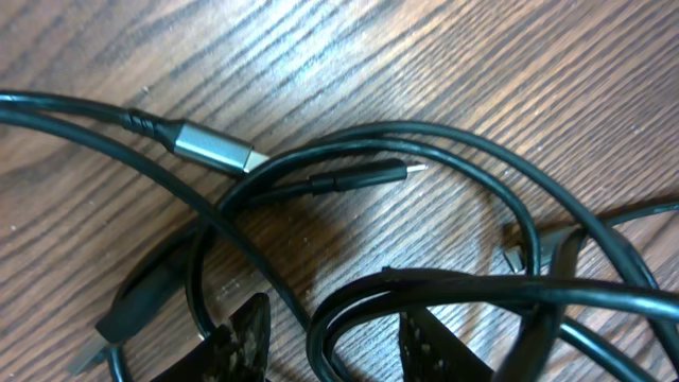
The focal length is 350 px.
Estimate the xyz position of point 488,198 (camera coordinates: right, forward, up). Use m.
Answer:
(0.053, 0.123, -0.003)

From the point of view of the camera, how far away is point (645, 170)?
0.423ft

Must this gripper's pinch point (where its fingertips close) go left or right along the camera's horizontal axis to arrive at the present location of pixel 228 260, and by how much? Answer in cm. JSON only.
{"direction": "left", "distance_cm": 3.6}

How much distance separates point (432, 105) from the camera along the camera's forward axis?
0.376ft

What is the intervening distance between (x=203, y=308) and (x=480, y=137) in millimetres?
106

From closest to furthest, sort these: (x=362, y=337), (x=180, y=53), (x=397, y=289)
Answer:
(x=397, y=289)
(x=180, y=53)
(x=362, y=337)

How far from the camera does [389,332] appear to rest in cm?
12.6

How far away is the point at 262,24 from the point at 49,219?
8.8cm

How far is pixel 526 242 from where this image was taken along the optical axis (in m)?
0.116

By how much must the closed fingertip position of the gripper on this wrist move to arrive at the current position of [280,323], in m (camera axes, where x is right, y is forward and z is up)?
(-0.020, 0.025, -0.012)

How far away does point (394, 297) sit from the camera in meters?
0.077

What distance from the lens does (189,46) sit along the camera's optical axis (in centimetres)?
10.2

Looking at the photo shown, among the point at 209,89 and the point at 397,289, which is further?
the point at 209,89

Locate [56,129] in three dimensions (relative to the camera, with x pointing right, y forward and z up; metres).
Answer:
(-0.081, 0.098, 0.018)

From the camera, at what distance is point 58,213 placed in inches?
4.13

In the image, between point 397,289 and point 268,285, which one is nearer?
point 397,289

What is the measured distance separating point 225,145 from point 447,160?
69 millimetres

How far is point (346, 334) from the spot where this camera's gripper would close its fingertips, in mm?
34

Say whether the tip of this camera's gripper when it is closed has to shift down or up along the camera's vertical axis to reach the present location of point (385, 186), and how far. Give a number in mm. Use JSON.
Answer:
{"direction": "up", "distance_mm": 36}

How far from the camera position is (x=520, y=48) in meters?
0.115

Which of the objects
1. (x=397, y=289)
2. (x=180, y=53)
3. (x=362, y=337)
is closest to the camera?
(x=397, y=289)

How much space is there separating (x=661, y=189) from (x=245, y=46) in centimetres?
16.1

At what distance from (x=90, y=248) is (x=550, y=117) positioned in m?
0.159

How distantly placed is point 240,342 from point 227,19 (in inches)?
3.51

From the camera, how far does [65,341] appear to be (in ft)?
0.366

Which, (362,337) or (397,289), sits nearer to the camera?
(397,289)

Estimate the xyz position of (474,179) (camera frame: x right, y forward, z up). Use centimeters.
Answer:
(4.4, 11.3, 0.4)
